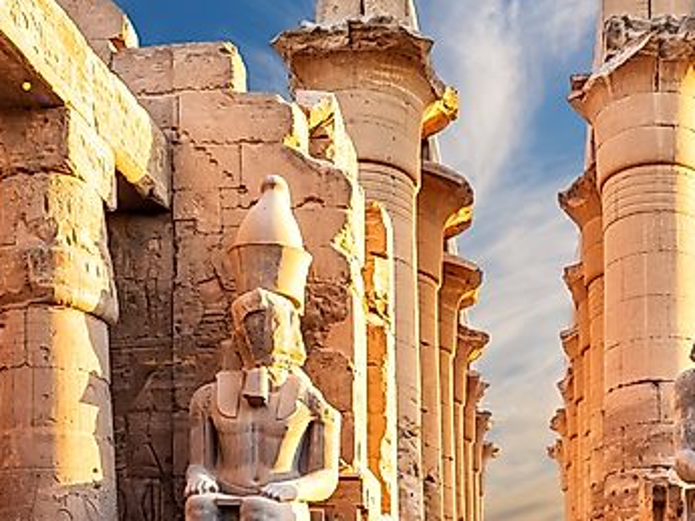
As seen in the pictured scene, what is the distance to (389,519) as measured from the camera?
18056 millimetres

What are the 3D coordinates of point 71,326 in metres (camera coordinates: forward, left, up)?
(13.63, 2.05, -0.49)

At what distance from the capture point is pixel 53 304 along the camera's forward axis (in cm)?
1356

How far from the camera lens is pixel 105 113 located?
568 inches

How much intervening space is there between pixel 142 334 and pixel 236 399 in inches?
87.4

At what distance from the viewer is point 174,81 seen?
16.3m

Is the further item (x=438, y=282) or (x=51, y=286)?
(x=438, y=282)

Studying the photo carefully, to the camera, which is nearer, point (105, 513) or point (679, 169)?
point (105, 513)

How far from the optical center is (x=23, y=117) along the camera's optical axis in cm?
1372

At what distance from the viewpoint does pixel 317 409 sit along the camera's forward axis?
45.5 ft

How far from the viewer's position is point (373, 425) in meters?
17.6

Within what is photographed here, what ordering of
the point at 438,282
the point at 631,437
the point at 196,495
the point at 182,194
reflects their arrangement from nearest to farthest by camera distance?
the point at 196,495 → the point at 182,194 → the point at 631,437 → the point at 438,282

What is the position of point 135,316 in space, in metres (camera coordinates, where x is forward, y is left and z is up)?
(15.69, 1.81, -0.48)

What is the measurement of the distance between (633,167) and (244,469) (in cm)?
1062

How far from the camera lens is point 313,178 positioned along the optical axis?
1590 cm

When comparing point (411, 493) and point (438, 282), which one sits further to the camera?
point (438, 282)

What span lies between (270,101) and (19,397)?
3.88 metres

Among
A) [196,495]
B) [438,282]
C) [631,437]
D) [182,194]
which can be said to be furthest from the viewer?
[438,282]

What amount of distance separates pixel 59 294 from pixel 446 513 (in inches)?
608

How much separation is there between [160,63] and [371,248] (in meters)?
3.69

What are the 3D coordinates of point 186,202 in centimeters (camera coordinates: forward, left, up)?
(1586, 139, 50)

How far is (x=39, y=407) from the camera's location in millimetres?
13430

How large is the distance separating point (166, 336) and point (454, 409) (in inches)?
650
